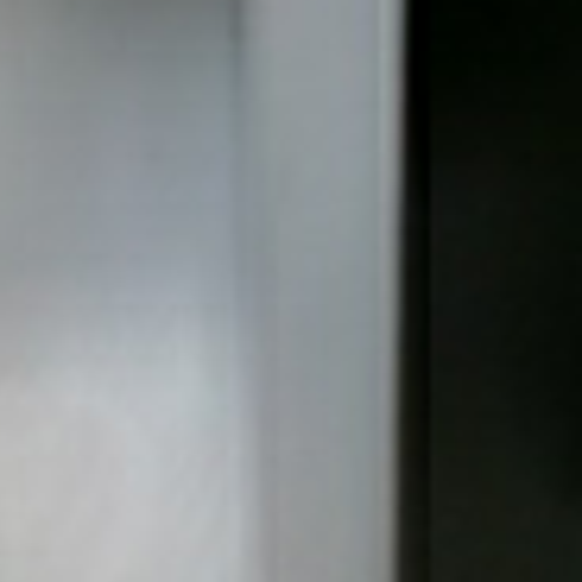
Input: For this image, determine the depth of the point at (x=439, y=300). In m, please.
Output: around 0.079m
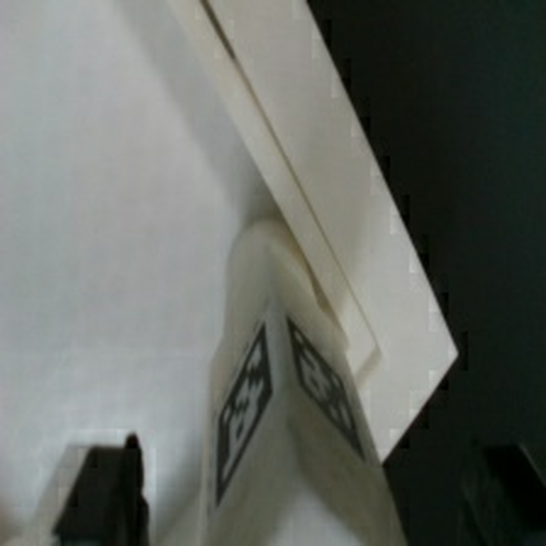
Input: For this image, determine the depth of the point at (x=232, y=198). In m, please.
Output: around 0.141m
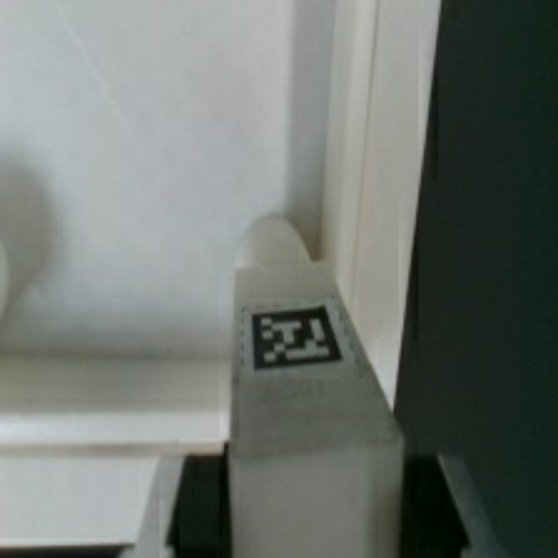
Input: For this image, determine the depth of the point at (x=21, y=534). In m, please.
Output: around 0.133m
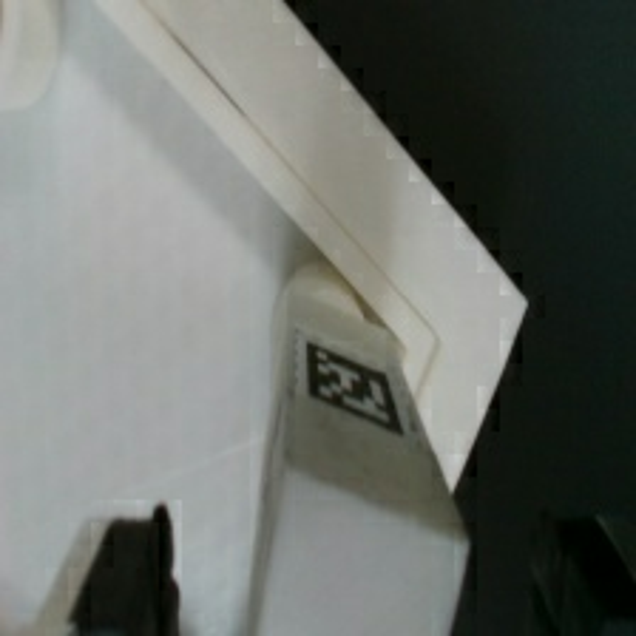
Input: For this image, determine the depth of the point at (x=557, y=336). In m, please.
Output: around 0.173m
